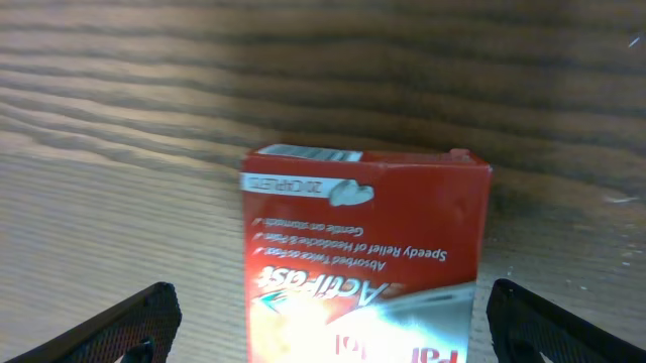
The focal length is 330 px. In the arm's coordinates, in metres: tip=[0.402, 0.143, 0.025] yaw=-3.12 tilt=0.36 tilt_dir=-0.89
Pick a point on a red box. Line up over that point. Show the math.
Red box: at (364, 220)
Going straight down, the gripper lands at: (323, 296)
Error right in the image: about 0.012 m
Error up in the image: about 0.024 m
Image right, in the arm's axes = (cos(yaw), sin(yaw)) = (cos(-3.12), sin(-3.12)) = (-1.000, -0.022)
Image up, in the arm's axes = (-sin(yaw), cos(yaw)) = (0.022, -1.000)
Move = error right * image right + error up * image up = 0.012 * (-1.000, -0.022) + 0.024 * (0.022, -1.000) = (-0.011, -0.024) m
Target = tip + move = (0.402, 0.143) + (-0.011, -0.024) = (0.391, 0.119) m
Length of the move = sqrt((-0.011)^2 + (-0.024)^2) = 0.026 m
Lined up to begin with (within 0.02 m)? 0.026 >= 0.02, so no
